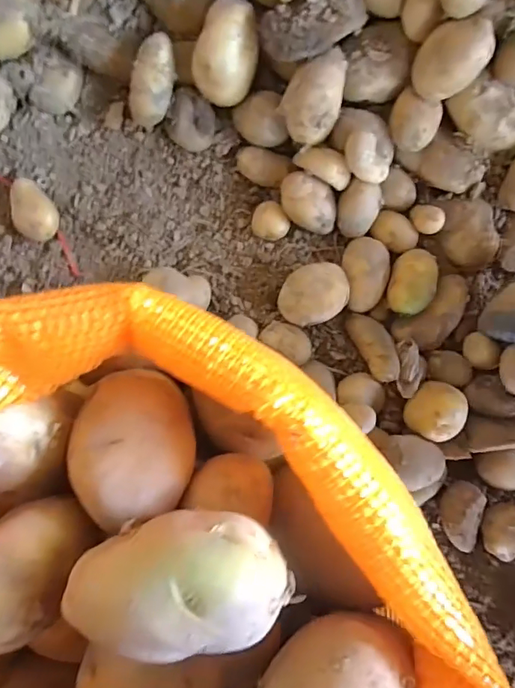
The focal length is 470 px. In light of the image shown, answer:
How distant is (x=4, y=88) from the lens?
48.3 cm

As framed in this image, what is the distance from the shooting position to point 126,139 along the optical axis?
1.728 feet

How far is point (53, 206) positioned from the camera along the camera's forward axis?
50.3 cm

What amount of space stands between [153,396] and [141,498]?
0.048 m

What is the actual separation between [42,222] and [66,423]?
0.334m

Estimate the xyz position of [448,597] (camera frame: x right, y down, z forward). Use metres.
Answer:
(0.072, 0.096, 0.179)

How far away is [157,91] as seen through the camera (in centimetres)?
47.5

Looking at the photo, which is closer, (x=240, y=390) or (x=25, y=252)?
(x=240, y=390)

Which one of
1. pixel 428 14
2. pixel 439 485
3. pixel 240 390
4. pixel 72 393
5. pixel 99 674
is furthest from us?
pixel 439 485

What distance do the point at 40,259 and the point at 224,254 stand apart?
203mm

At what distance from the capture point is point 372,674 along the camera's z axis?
16.9 centimetres

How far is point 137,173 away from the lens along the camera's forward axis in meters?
0.526

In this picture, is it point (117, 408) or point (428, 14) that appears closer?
point (117, 408)

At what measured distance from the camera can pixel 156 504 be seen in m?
0.214

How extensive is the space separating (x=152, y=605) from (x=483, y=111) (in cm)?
50.1

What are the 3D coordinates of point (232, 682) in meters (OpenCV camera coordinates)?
(-0.011, 0.150, 0.209)

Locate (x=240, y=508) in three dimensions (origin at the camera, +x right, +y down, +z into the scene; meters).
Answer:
(-0.008, 0.077, 0.221)

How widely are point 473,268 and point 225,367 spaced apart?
1.403 ft

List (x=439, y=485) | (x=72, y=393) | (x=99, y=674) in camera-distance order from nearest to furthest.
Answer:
(x=99, y=674)
(x=72, y=393)
(x=439, y=485)

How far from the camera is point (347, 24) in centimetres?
42.5

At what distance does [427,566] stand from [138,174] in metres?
0.484

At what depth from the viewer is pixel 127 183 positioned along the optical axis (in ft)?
1.725
